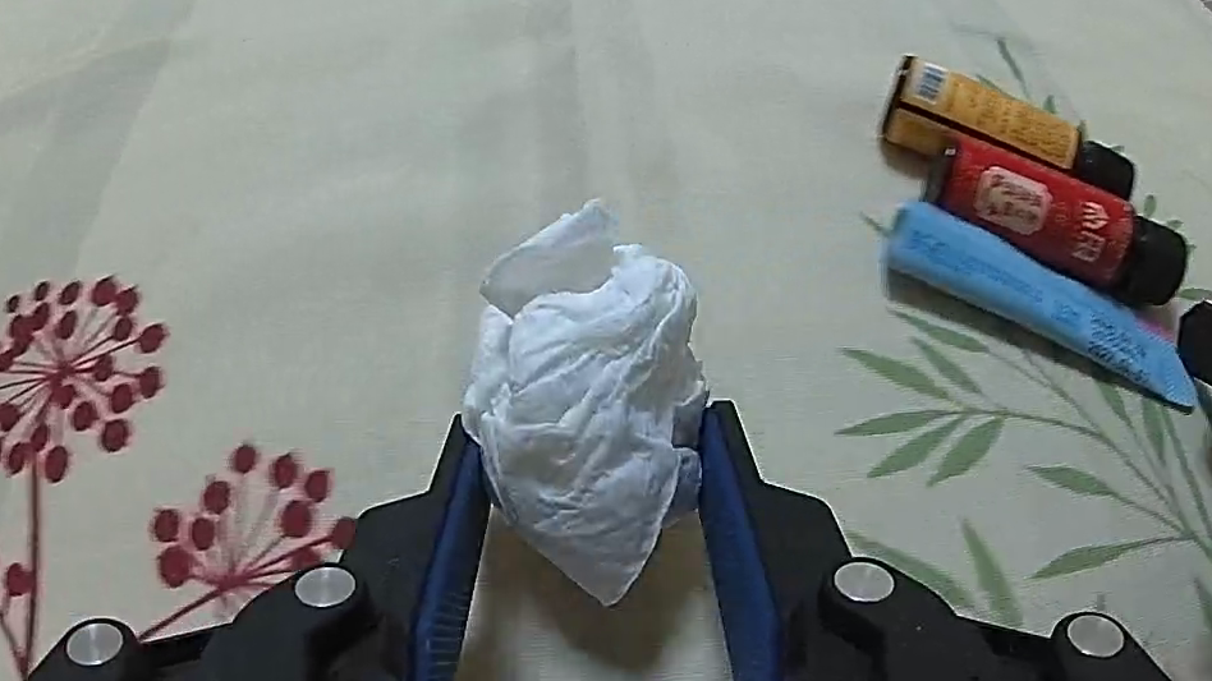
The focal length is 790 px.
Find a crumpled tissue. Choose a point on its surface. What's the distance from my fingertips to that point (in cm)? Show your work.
Where the fingertips would meet: at (590, 448), depth ≈ 13.1 cm
Crumpled tissue: at (587, 408), depth ≈ 9.6 cm
Forward = object depth - fingertip depth = 9.6 - 13.1 = -3.5 cm
Right of the fingertips ≈ 0.0 cm
Down from the fingertips ≈ -1.4 cm
Straight-line distance = √(forward² + right² + down²) = √((-3.5)² + 0.0² + (-1.4)²) = 3.8 cm
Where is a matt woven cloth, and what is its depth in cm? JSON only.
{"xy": [453, 50], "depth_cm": 21.5}
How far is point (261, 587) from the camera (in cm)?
11.7
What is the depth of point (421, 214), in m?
0.174
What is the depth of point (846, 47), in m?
0.226
